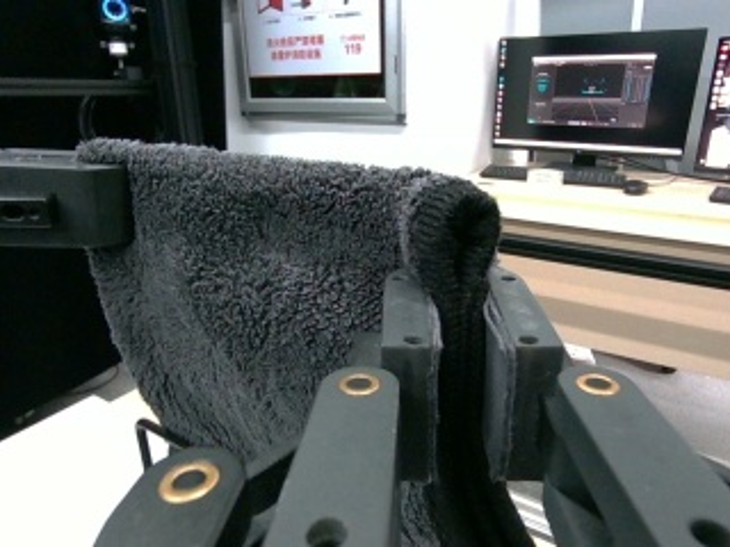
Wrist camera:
Of the spot at [74, 301] and the spot at [717, 199], the camera is farther from the spot at [74, 301].
Between the spot at [49, 162] and the spot at [94, 103], the one more in the foreground is the spot at [49, 162].
Of the spot at [71, 409] and the spot at [687, 415], the one farther from the camera is the spot at [687, 415].
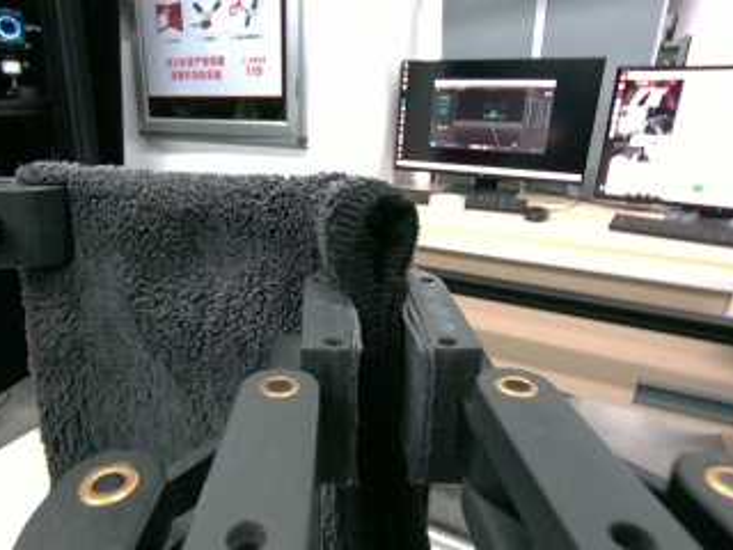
Of the spot at [310, 168] and the spot at [349, 232], the camera is farther from the spot at [310, 168].
Between the spot at [113, 402] and the spot at [303, 143], the one more in the foreground is the spot at [113, 402].
Of the spot at [530, 246] and the spot at [651, 324], the one farther from the camera is the spot at [530, 246].
